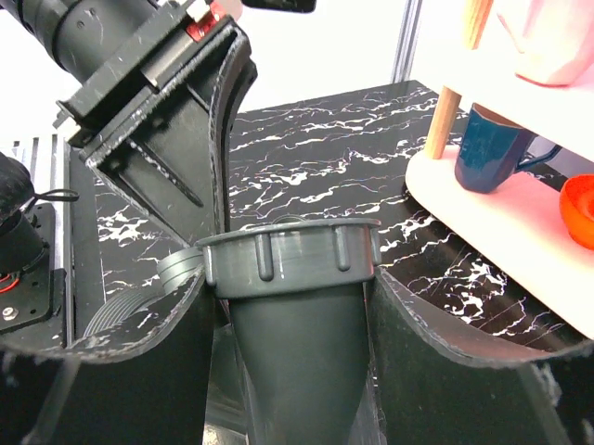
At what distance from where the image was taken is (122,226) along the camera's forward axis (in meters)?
0.49

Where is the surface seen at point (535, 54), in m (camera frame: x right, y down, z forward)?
(0.236, -0.173, 0.360)

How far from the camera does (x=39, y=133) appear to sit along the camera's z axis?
2.104 ft

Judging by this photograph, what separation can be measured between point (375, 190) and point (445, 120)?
14.0 cm

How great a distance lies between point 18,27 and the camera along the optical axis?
525 millimetres

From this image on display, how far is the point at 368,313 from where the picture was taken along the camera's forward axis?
13.5 centimetres

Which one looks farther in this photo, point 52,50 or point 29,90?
point 29,90

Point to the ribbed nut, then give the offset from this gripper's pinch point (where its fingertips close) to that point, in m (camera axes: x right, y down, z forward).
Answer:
(290, 261), offset (-0.001, -0.009, -0.042)

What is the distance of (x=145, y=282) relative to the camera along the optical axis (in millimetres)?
426

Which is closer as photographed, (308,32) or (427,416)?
(427,416)

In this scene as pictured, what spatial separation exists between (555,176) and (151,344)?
68.4cm

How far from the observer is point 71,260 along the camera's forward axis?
1.489ft

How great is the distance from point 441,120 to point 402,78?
0.39 m

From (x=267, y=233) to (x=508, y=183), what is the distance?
0.52 metres

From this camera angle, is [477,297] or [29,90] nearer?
[477,297]

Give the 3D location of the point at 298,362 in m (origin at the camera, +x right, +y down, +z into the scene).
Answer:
(-0.001, 0.042, 0.111)

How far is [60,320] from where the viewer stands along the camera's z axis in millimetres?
387

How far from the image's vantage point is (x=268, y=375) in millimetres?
113
